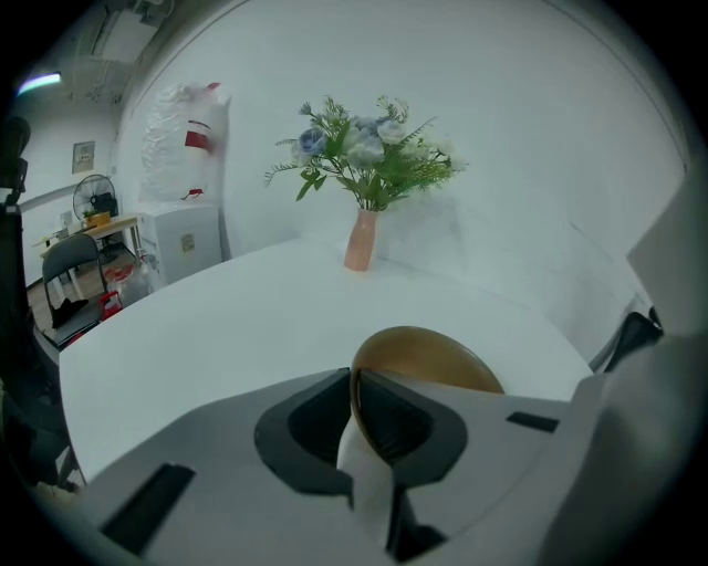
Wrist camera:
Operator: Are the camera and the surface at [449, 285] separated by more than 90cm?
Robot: no
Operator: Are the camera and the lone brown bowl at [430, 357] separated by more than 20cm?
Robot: no
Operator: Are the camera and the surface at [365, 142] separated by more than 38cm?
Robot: no
